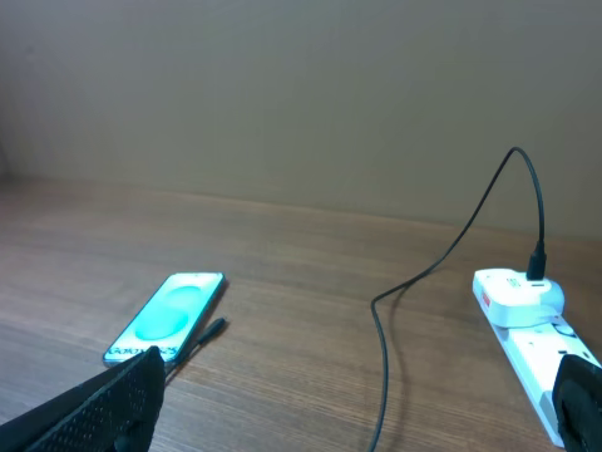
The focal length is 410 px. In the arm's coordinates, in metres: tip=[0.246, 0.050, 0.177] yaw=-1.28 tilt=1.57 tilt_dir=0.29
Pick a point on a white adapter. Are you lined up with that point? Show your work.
White adapter: pixel (521, 303)
Going straight down, the gripper lands: below the image
Offset right in the image: about 0.137 m
Offset up in the image: about 0.222 m
Image right, in the arm's axes = (cos(yaw), sin(yaw)) = (cos(-1.28), sin(-1.28)) = (0.287, -0.958)
Image up, in the arm's axes = (-sin(yaw), cos(yaw)) = (0.958, 0.287)
Move = offset right * image right + offset up * image up = 0.137 * (0.287, -0.958) + 0.222 * (0.958, 0.287) = (0.252, -0.068) m
Target = tip + move = (0.246, 0.050) + (0.252, -0.068) = (0.498, -0.018) m
Length of the move = sqrt(0.252^2 + (-0.068)^2) = 0.261 m
Lined up (within 0.02 m)? 0.261 >= 0.02, so no
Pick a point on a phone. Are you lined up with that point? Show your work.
Phone: pixel (164, 325)
Going straight down, the gripper lands: below the image
Offset right in the image: about -0.192 m
Offset up in the image: about 0.243 m
Image right, in the arm's axes = (cos(yaw), sin(yaw)) = (cos(-1.28), sin(-1.28)) = (0.287, -0.958)
Image up, in the arm's axes = (-sin(yaw), cos(yaw)) = (0.958, 0.287)
Move = offset right * image right + offset up * image up = -0.192 * (0.287, -0.958) + 0.243 * (0.958, 0.287) = (0.178, 0.254) m
Target = tip + move = (0.246, 0.050) + (0.178, 0.254) = (0.424, 0.304) m
Length of the move = sqrt(0.178^2 + 0.254^2) = 0.310 m
Lined up (within 0.02 m)? 0.310 >= 0.02, so no
